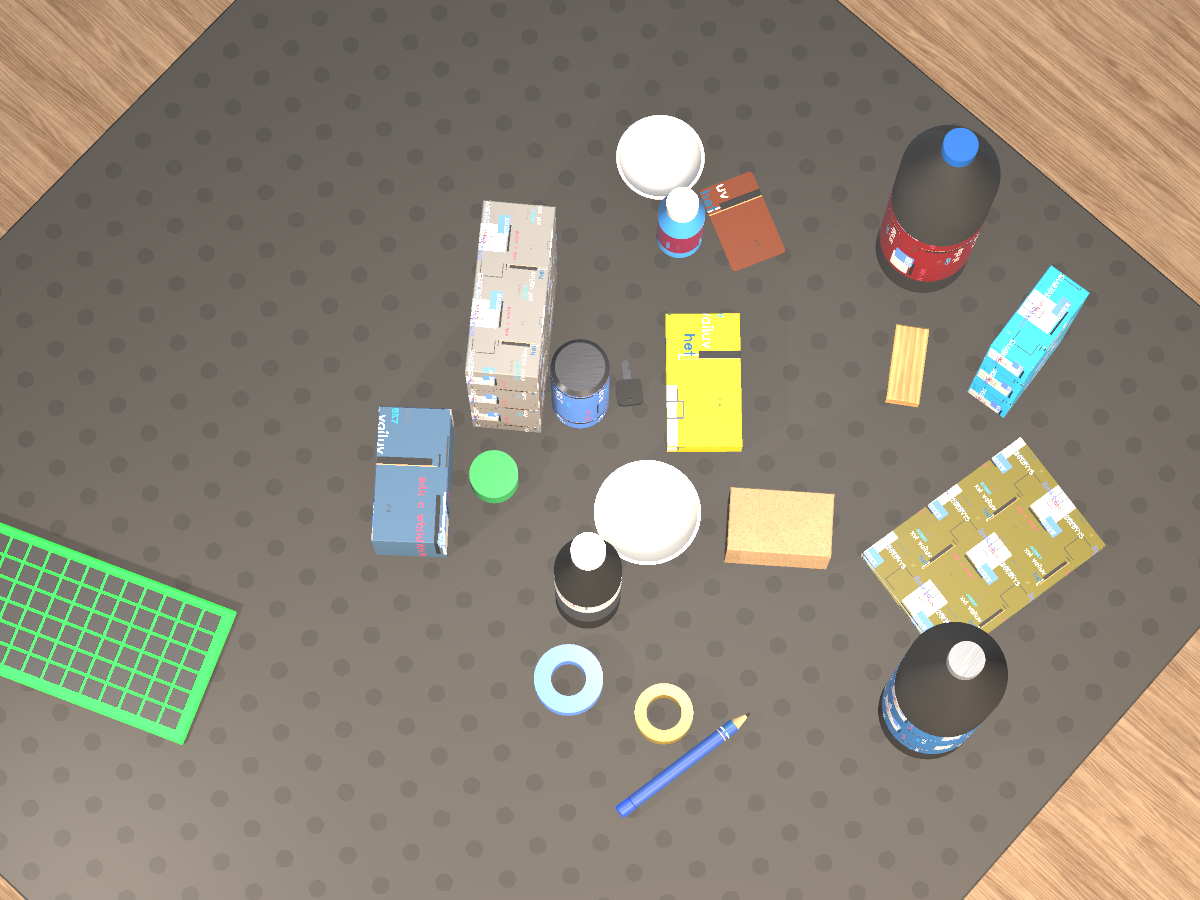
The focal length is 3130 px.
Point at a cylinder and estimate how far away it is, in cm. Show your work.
Position in the image: (494, 476)
Edges: (494, 450), (494, 502)
Size in pixels = 502 - 450 = 52 px
Actual size ≈ 4.8 cm
Depth = focal length * actual size / size in pixels = 3130 * 4.8 / 52 = 288.9 cm
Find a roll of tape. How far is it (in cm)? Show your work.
Position in the image: (578, 660)
Edges: (568, 644), (568, 715)
Size in pixels = 715 - 644 = 71 px
Actual size ≈ 6.5 cm
Depth = focal length * actual size / size in pixels = 3130 * 6.5 / 71 = 286.5 cm
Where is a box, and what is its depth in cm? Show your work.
Position in the image: (413, 481)
Edges: (409, 555), (416, 408)
Size in pixels = sqrt((416 - 409)^2 + (555 - 408)^2) = 147 px
Actual size ≈ 13.4 cm
Depth = focal length * actual size / size in pixels = 3130 * 13.4 / 147 = 285.3 cm
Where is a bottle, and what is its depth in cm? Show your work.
Position in the image: (680, 223)
Edges: (657, 220), (703, 224)
Size in pixels = sqrt((703 - 657)^2 + (224 - 220)^2) = 46 px
Actual size ≈ 4.2 cm
Depth = focal length * actual size / size in pixels = 3130 * 4.2 / 46 = 285.8 cm
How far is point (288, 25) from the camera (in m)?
2.997
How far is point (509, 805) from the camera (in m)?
2.836
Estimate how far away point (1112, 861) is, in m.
3.746
